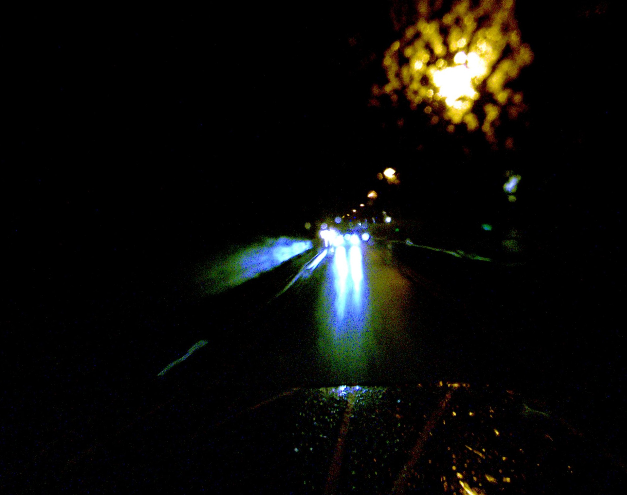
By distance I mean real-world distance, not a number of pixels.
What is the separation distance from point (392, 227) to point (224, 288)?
127 feet

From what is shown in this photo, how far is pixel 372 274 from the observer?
10.9 m

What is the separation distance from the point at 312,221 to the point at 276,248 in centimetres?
1411

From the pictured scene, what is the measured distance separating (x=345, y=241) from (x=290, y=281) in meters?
19.7

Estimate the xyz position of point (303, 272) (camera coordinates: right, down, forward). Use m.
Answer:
(-0.37, 0.93, 11.41)

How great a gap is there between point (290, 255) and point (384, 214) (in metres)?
35.0

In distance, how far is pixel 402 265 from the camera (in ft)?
41.9

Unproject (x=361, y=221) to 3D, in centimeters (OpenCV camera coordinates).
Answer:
(1223, -654, 7591)

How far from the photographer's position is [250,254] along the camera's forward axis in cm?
965

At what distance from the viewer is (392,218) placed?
4298cm

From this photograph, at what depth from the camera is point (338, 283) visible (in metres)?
9.42

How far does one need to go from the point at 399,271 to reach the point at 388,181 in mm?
11373

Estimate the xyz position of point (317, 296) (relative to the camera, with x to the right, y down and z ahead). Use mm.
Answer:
(109, 1247, 7787)

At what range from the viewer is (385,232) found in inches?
1917

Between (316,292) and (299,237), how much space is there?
433 inches

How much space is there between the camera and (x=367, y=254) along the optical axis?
19529 mm

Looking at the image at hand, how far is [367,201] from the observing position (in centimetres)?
3637

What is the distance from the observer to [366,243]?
32026 mm
